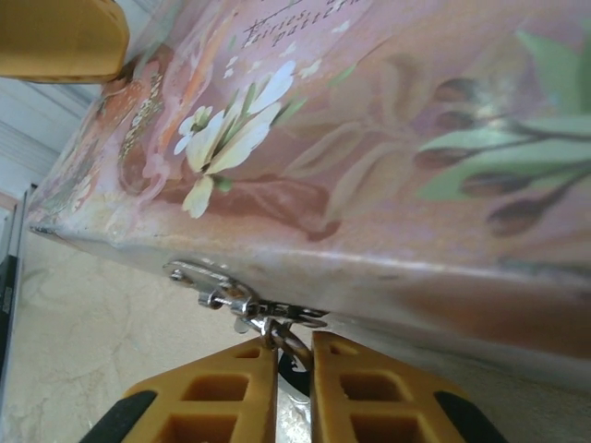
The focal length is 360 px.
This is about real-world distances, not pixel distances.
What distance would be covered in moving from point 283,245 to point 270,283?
0.013 m

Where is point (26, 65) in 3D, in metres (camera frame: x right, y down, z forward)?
(-0.105, -0.060, 0.141)

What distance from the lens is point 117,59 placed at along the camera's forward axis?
137 millimetres

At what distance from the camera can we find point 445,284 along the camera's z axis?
3.2 centimetres

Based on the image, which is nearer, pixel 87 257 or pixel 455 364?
pixel 455 364

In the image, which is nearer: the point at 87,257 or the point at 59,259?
the point at 87,257

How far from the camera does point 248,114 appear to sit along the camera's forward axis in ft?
0.220

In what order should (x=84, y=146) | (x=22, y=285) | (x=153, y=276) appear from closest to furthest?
(x=84, y=146) < (x=153, y=276) < (x=22, y=285)

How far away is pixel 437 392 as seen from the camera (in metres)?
0.064

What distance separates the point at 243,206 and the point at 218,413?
3.5cm

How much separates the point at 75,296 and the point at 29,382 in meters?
0.068

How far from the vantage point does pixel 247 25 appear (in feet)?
0.290

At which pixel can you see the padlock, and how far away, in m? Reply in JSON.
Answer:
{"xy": [291, 344], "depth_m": 0.082}

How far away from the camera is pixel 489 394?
95mm

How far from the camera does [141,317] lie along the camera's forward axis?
0.217 m

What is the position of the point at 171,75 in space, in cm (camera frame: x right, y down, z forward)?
(-3.6, -4.3, 10.7)

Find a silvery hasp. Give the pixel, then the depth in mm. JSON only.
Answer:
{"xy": [208, 281], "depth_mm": 70}

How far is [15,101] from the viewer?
0.567 metres

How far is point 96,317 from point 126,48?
0.192 m
